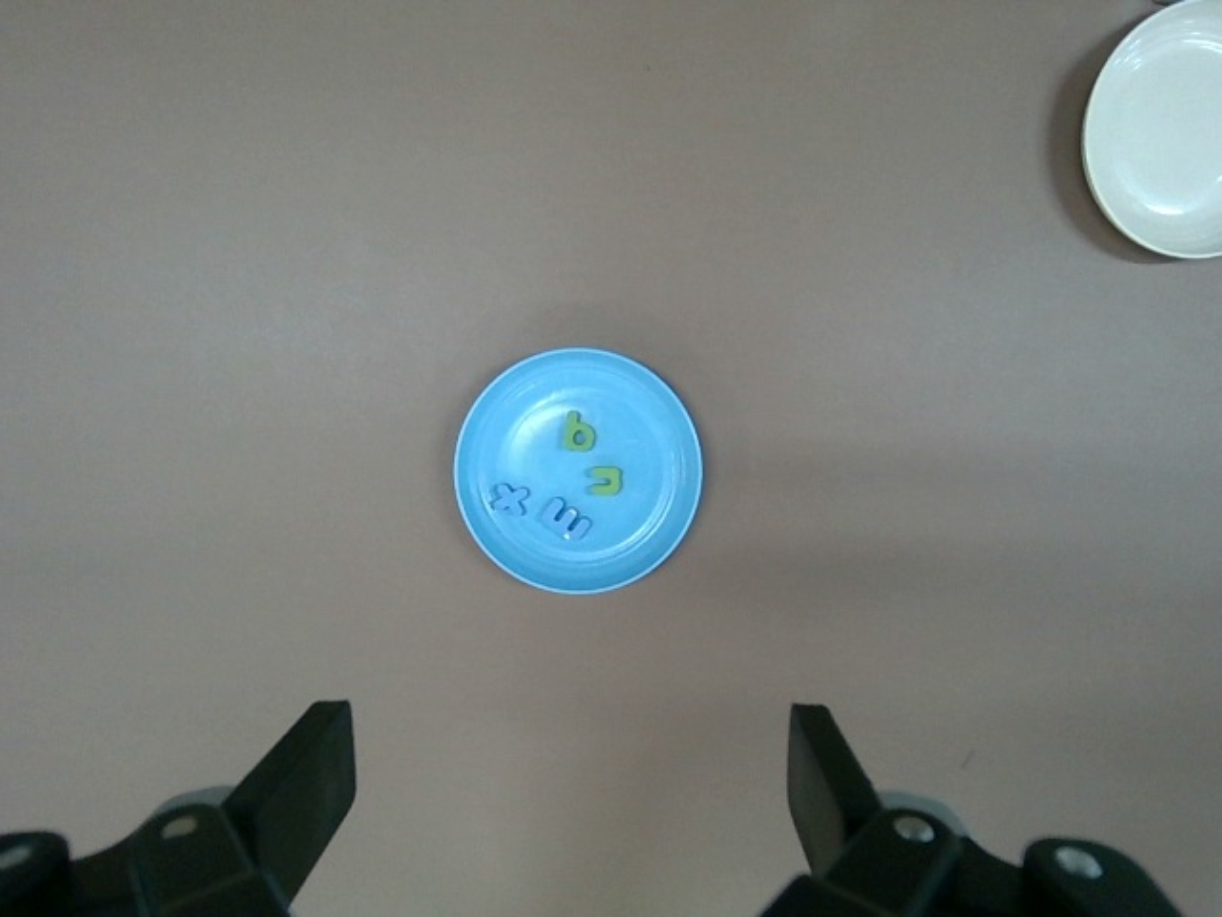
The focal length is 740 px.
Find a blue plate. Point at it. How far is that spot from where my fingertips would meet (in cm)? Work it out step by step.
Where the fingertips would meet: pixel (570, 746), depth ≈ 16.4 cm
Blue plate: pixel (579, 469), depth ≈ 61.8 cm
Forward = object depth − fingertip depth = 61.8 − 16.4 = 45.4 cm
Right of the fingertips ≈ -2.1 cm
Down from the fingertips ≈ -6.0 cm
Total distance = √(forward² + right² + down²) = √(45.4² + (-2.1)² + (-6.0)²) = 45.8 cm
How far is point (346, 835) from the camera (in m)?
0.654
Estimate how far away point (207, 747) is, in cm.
64.0
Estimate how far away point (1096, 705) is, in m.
0.664
